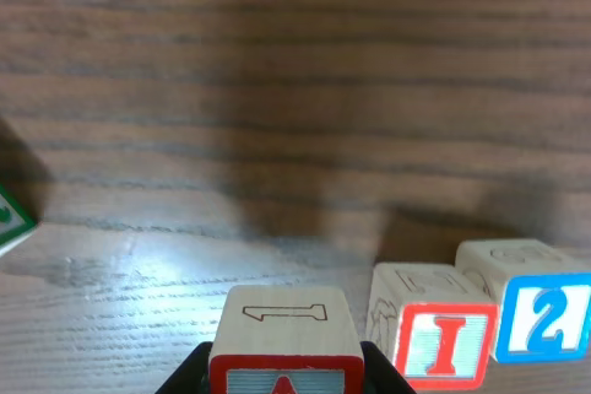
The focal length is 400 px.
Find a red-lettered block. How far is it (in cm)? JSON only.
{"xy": [433, 314], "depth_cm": 11.6}
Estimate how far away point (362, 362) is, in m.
0.08
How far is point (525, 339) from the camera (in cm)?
12.0
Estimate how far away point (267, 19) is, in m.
0.12
